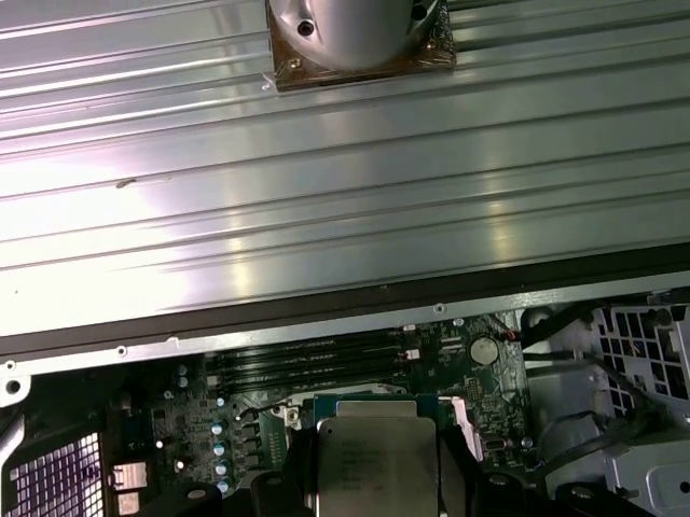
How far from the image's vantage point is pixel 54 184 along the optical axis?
38.8 centimetres

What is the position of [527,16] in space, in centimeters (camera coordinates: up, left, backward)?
(22.3, -16.6, -38.0)

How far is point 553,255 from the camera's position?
364 millimetres

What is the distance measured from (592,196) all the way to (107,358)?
378mm

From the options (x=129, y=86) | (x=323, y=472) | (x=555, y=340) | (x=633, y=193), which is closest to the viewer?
(x=323, y=472)

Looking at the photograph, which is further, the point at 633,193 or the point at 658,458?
the point at 633,193

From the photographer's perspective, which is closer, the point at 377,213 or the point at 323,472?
the point at 323,472

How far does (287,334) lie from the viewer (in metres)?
0.182

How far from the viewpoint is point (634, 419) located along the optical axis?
250 mm

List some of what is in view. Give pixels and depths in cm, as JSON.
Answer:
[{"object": "cpu", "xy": [374, 458], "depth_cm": 14.9}]

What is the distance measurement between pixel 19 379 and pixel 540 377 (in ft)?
1.099

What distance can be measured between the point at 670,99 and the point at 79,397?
50.4 cm

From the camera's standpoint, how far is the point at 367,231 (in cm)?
37.2

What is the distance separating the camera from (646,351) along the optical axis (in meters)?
0.276

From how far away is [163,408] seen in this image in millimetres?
326

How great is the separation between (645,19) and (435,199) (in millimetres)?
247

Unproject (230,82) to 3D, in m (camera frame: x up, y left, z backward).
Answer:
(0.167, 0.104, -0.389)

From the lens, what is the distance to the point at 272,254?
0.375 m
